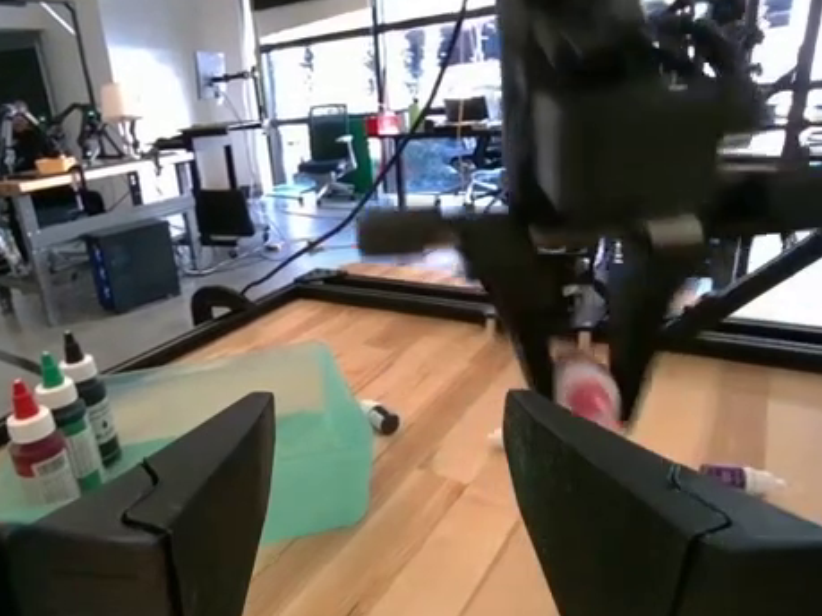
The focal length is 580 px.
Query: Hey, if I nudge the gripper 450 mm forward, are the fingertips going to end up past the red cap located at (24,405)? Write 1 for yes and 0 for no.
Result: 1
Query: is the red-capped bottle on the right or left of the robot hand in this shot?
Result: Left.
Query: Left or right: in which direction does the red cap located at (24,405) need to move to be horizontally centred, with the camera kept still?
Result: Right.
